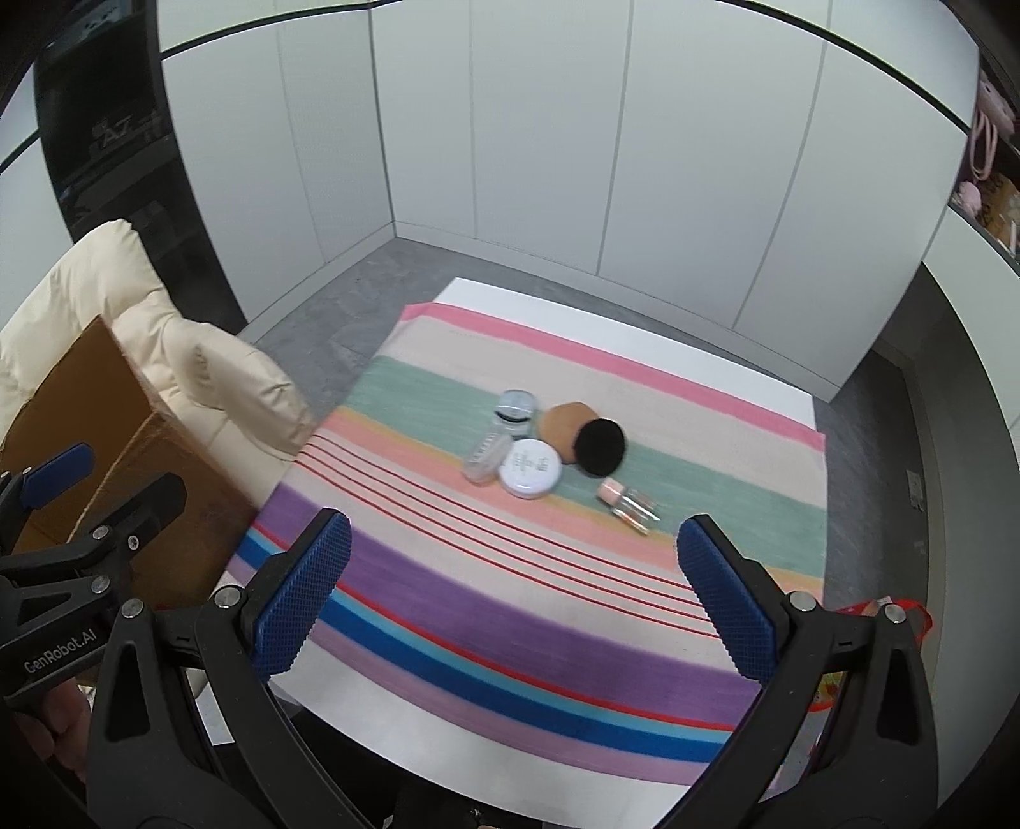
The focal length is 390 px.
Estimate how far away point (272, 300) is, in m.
1.149
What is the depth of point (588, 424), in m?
0.357
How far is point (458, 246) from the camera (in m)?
1.430
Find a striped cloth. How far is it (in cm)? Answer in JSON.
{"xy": [554, 631], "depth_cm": 27.2}
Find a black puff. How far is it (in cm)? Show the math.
Pixel: (600, 444)
Endpoints: (590, 473), (608, 420)
Size in pixels = sqrt((608 - 590)^2 + (473 - 420)^2) = 56 px
Actual size ≈ 5.3 cm
Depth = focal length * actual size / size in pixels = 390 * 5.3 / 56 = 36.9 cm
